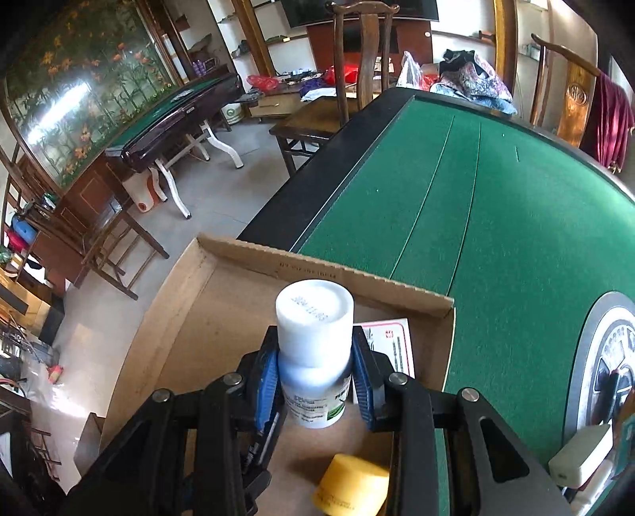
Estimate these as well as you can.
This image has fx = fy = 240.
[request] Teleop here, how wide is the white pill bottle at [316, 353] so I can set the jaws? Tell me briefly.
[reply] About 29 millimeters.
[request] Which has the larger depth value, the white pill bottle at [316, 353] or the green bench at [496, 222]? Tell me briefly.
[reply] The green bench, by depth.
[request] What's the depth of the white paper box at [391, 347] in this frame? Tell me briefly.
[reply] Close to 121 millimeters.
